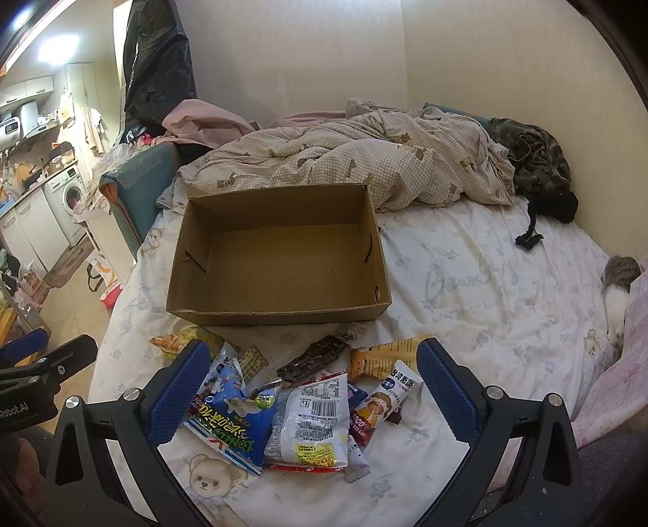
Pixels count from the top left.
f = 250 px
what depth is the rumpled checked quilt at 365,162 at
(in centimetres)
53.0cm.
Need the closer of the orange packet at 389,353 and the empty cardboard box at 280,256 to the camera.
The orange packet.
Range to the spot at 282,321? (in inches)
12.8in.
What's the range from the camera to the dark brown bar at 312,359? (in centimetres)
29.8cm.
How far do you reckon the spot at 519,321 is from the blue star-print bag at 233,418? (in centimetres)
41.3cm.
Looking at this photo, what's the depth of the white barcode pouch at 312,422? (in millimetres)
210mm.
